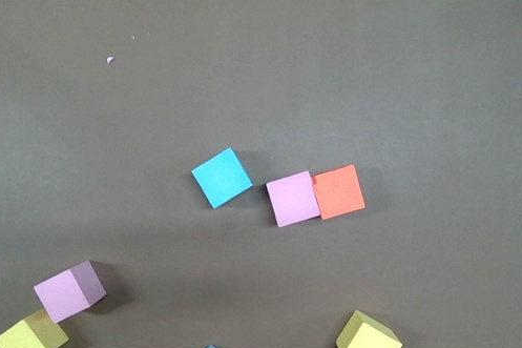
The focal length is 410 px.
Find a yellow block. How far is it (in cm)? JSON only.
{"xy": [35, 336], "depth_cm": 57.4}
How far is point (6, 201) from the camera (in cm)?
61.5
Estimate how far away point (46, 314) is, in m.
0.622
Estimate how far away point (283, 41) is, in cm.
57.6
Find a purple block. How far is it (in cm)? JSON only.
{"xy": [292, 192], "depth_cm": 54.0}
